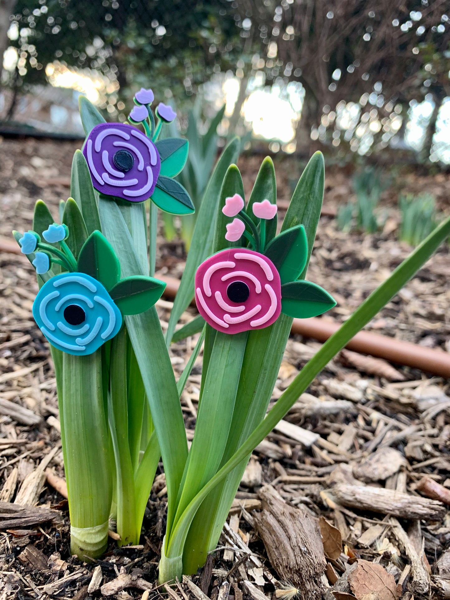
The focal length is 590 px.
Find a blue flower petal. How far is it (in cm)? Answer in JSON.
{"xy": [76, 314], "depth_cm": 17.6}
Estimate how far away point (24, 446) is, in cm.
25.5
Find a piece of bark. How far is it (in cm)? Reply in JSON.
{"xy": [414, 558], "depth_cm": 22.2}
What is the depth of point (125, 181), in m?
0.187
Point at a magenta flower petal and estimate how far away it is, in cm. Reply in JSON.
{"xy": [238, 291], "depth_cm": 17.3}
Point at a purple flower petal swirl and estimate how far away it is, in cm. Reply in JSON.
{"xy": [122, 161], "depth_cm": 18.7}
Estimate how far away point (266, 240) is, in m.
0.173
